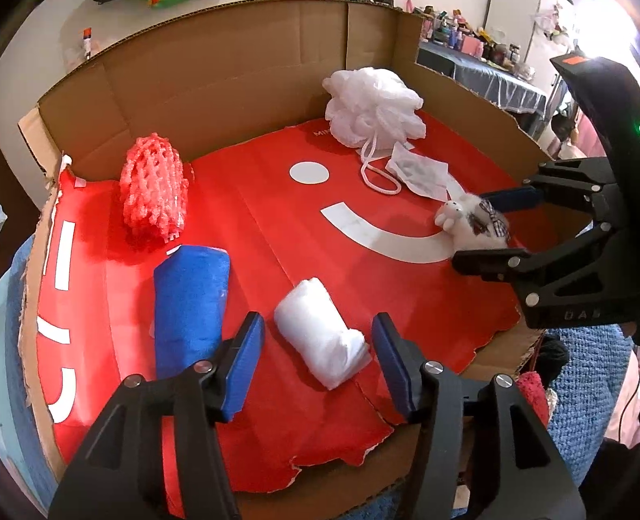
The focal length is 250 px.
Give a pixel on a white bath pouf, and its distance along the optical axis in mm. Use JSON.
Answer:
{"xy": [373, 106], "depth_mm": 179}

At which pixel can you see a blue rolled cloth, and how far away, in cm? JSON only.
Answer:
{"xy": [193, 308], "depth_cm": 11.5}

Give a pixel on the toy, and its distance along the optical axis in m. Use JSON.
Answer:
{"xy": [473, 221], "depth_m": 0.155}

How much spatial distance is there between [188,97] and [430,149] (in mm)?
229

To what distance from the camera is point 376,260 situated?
0.488 feet

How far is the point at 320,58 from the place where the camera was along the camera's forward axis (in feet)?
0.584

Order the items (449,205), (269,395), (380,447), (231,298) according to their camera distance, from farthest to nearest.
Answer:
1. (449,205)
2. (231,298)
3. (269,395)
4. (380,447)

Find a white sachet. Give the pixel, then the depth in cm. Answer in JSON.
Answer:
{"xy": [416, 174], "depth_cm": 18.4}

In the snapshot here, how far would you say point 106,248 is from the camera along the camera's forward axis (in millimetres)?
127

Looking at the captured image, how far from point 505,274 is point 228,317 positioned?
15.3 cm

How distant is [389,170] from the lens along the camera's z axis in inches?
7.25

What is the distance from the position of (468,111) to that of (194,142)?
0.834 ft

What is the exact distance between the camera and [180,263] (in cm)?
12.6

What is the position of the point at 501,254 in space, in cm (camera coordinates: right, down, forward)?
(10.1, -0.2, 11.3)

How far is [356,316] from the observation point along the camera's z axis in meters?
0.130

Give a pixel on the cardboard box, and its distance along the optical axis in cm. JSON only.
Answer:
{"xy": [222, 89], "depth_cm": 16.1}

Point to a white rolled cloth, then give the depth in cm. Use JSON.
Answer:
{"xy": [323, 344], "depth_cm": 10.3}

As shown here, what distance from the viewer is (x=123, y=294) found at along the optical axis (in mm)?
120

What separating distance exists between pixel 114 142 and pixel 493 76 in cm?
114.6

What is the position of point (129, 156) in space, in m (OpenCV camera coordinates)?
(-0.128, -0.069, 0.122)

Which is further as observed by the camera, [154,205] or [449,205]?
[449,205]

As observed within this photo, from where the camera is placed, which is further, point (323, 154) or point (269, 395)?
point (323, 154)

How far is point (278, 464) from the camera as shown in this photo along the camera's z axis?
0.084m
